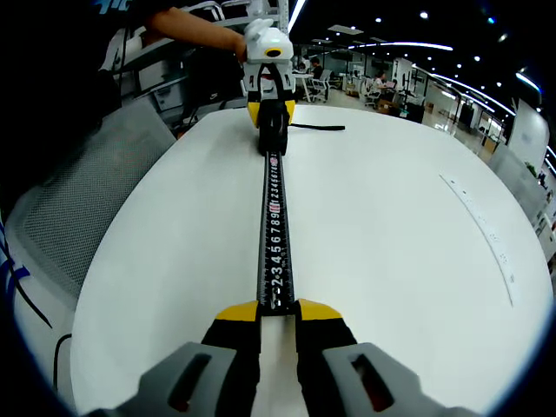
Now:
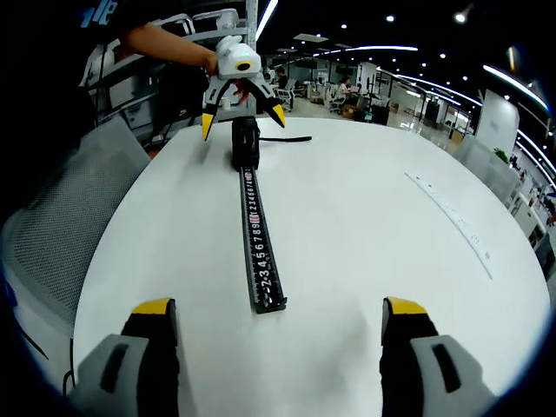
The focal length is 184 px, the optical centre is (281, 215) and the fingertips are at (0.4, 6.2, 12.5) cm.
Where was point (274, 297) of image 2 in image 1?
[283, 300]
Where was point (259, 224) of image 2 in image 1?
[279, 214]
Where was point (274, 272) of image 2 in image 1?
[288, 270]
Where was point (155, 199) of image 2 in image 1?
[174, 181]
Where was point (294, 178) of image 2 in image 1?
[324, 168]
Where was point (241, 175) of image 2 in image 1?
[266, 160]
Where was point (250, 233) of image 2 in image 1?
[268, 223]
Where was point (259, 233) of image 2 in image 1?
[278, 224]
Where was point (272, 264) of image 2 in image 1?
[287, 261]
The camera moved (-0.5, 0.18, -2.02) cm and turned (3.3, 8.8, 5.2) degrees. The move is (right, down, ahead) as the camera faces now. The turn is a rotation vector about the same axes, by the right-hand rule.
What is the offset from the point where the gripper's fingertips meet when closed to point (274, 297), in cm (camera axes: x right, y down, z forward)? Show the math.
Match in image 1: (283, 300)
Lens distortion: small
With the camera's turn undone = (283, 300) rotated by (-3.3, -8.8, -5.2) degrees = (263, 315)
Parallax in y = 315 - 297 = 18 px
Pixels from centre = 315 - 215 = 100 px
Depth = (focal length · move down - pixels from centre · move ahead) / parallax = (184 · 0.18 - 100 · (-2.02)) / 18 = (33.12 - (-202)) / 18 = 235.12 / 18 = 13.1 cm
Right of the camera ≈ -0.5 cm
Down from the camera ≈ 6.4 cm
From the fingertips = (right, down, depth) - fingertips = (-0.5, 6.4, 13.1) - (0.4, 6.2, 12.5) = (-0.9, 0.2, 0.6) cm
If I closed now, would that point be between the fingertips? maybe
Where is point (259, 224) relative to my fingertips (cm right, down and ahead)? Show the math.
Match in image 1: (279, 214)
Lens distortion: small
With the camera's turn undone = (279, 214) rotated by (-3.3, -8.8, -5.2) degrees = (251, 226)
Parallax in x = 251 - 259 = -8 px, too small to triangulate
Depth by eye ≈ 19.8 cm
Right of the camera = (x - centre x) · depth / focal length = (259 - 281) · 19.8 / 184 = -2.4 cm
Down from the camera = (y - centre y) · depth / focal length = (224 - 215) · 19.8 / 184 = 1.0 cm
From the fingertips = (right, down, depth) - fingertips = (-2.4, 1.0, 19.8) - (0.4, 6.2, 12.5) = (-2.8, -5.2, 7.3) cm
If I closed now, would that point be between the fingertips? no
